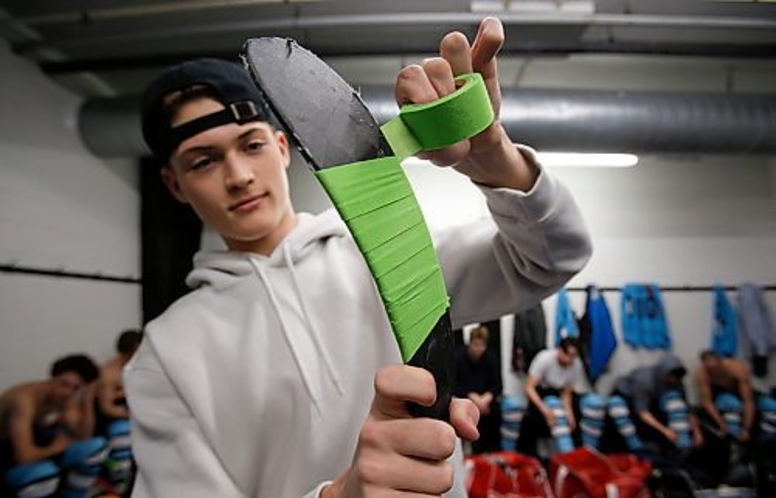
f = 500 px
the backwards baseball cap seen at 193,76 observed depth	0.73 m.
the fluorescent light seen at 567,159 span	1.06 m.
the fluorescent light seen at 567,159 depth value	2.20 m.
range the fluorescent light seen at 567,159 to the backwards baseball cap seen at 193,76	1.83 m.
